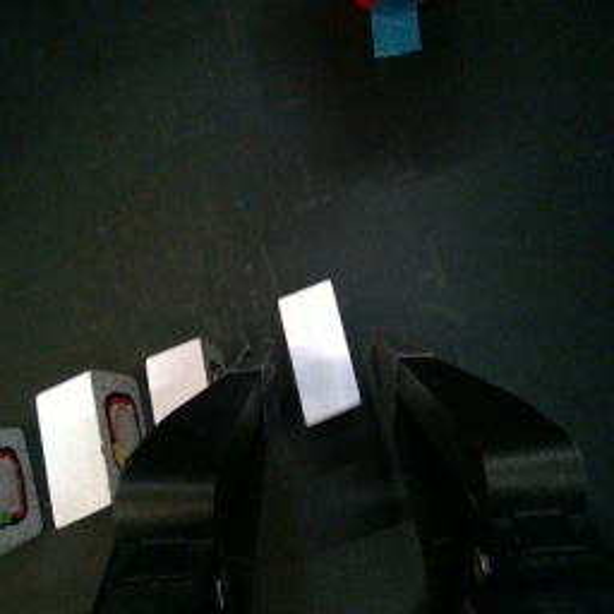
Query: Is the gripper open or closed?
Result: The gripper is open.
Query: Which is at less depth: point 243,22 or point 336,356?
Result: point 336,356
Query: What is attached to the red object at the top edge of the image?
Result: A piece of blue tape
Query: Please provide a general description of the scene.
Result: A black two-fingered gripper reaches over a dark, lightly scuffed surface. Several pale blocks are visible, one near the fingertips and others toward the lower left, some of which have grey sides with red-outlined markings. Part of a red object with a strip of blue material appears at the top edge.
Query: What's the range from the camera to the tabletop at 145,171, in cm? Round it. Leave out the unit.
Result: 19
Query: Give the depth of point 116,221 relative to the camera. (Unit: cm) Round it. Leave out the unit.
Result: 19
